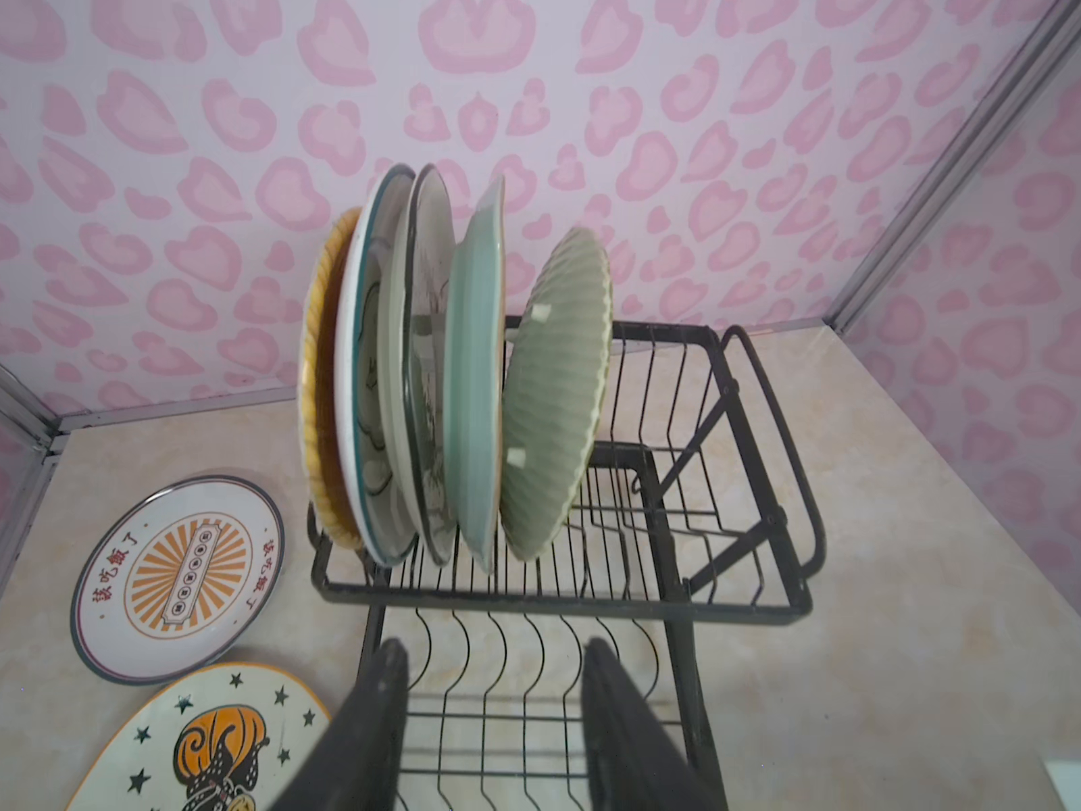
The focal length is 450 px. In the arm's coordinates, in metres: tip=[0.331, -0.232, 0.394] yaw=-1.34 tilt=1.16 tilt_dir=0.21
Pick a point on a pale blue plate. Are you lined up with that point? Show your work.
Pale blue plate: at (475, 392)
Spot straight below the gripper: (466, 776)
Error right in the picture ≈ -0.002 m
Error up in the picture ≈ 0.092 m
Picture right, in the arm's axes = (cos(yaw), sin(yaw)) = (cos(-1.34), sin(-1.34)) = (0.229, -0.973)
Picture up, in the arm's axes = (-sin(yaw), cos(yaw)) = (0.973, 0.229)
Move = error right · picture right + error up · picture up = -0.002 · (0.229, -0.973) + 0.092 · (0.973, 0.229) = (0.089, 0.023) m
Goal = tip + move = (0.331, -0.232) + (0.089, 0.023) = (0.420, -0.209) m
Distance to move = √(0.089² + 0.023²) = 0.092 m
Lined up (within 0.02 m)? 0.092 ≥ 0.02, so no
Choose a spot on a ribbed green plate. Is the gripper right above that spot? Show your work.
Ribbed green plate: at (557, 401)
Spot straight below the gripper: (466, 776)
Error right in the picture ≈ 0.036 m
Error up in the picture ≈ 0.114 m
Picture right, in the arm's axes = (cos(yaw), sin(yaw)) = (cos(-1.34), sin(-1.34)) = (0.229, -0.973)
Picture up, in the arm's axes = (-sin(yaw), cos(yaw)) = (0.973, 0.229)
Move = error right · picture right + error up · picture up = 0.036 · (0.229, -0.973) + 0.114 · (0.973, 0.229) = (0.119, -0.009) m
Goal = tip + move = (0.331, -0.232) + (0.119, -0.009) = (0.450, -0.241) m
Distance to move = √(0.119² + (-0.009)²) = 0.119 m
Lined up (within 0.02 m)? 0.119 ≥ 0.02, so no
